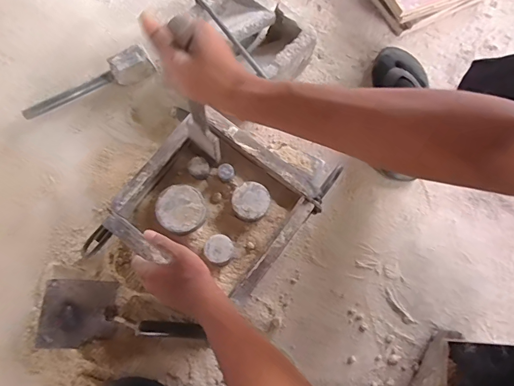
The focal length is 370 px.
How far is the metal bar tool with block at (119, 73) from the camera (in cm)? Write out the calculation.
Edges: (27, 119), (148, 53)
Physical span ≈ 26.6 cm
Span in pixels = √((148 − 27)² + (119 − 53)²) = 138 px
Depth = focal length × physical span ÷ span in pixels = 370 × 26.6 ÷ 138 = 71.3 cm
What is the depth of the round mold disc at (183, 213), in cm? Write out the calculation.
Edges: (154, 209), (206, 209)
Physical span ≈ 8.0 cm
Span in pixels = 206 − 154 = 52 px
Depth = focal length × physical span ÷ span in pixels = 370 × 8.0 ÷ 52 = 56.9 cm
